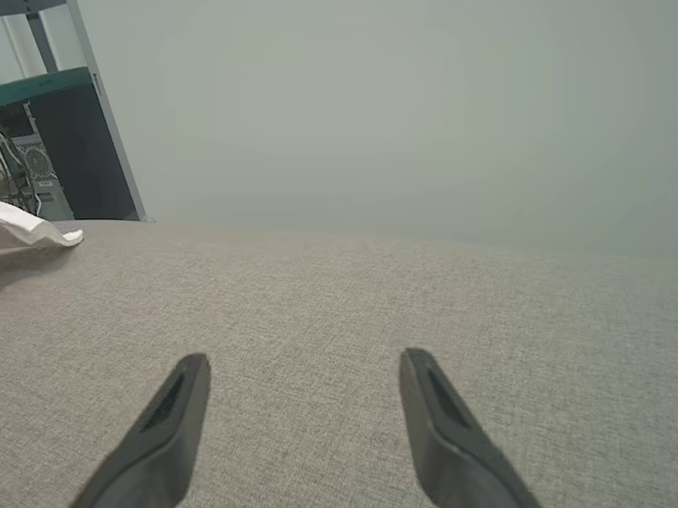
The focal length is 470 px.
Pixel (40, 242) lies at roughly 43.9 cm from the camera.
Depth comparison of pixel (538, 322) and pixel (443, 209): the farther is pixel (443, 209).
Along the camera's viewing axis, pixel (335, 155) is 71.9 cm out.
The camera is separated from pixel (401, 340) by 24.8 cm.
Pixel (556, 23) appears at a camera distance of 54.9 cm.
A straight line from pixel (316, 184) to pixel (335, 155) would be 5.8 cm long.
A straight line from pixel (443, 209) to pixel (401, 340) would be 46.3 cm long.
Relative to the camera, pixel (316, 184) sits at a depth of 75.4 cm.
